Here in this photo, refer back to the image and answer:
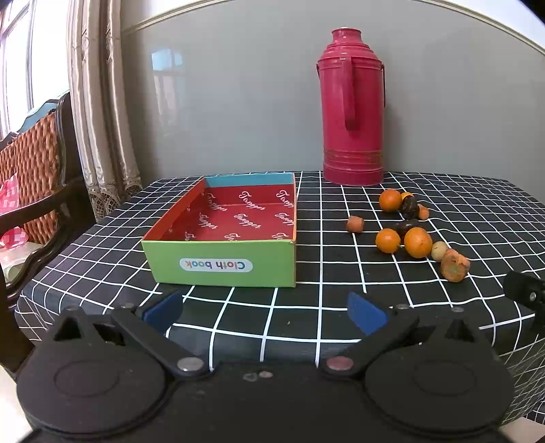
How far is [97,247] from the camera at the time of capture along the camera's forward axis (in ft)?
1.180

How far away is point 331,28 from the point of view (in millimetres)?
479

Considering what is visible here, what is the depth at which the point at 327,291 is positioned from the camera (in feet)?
0.803

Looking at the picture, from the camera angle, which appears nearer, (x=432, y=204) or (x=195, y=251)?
(x=195, y=251)

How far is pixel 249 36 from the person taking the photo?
521mm

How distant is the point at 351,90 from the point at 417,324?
0.448 m

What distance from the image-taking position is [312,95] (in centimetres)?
57.2

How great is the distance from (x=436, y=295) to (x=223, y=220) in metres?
0.322

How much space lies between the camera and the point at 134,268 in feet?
0.989

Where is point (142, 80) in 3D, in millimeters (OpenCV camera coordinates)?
(-384, -460, 609)

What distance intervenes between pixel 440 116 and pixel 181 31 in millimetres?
761

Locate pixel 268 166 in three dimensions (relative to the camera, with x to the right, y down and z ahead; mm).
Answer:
(3, -175, 675)

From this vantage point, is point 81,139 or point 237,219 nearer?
point 237,219

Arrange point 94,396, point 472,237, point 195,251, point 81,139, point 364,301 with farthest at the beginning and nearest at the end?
point 81,139, point 472,237, point 195,251, point 364,301, point 94,396

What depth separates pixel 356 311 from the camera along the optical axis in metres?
0.117

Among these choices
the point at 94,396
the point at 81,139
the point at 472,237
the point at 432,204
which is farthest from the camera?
the point at 81,139

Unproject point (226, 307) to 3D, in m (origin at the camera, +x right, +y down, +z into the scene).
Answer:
(-0.040, 0.074, 0.235)

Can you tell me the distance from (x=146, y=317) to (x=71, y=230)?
0.820 metres

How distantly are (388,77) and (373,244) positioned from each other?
0.487m

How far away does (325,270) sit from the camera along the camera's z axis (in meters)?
0.276

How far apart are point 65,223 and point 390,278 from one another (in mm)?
894

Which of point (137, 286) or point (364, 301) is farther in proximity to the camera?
point (137, 286)

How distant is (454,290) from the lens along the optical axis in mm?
211
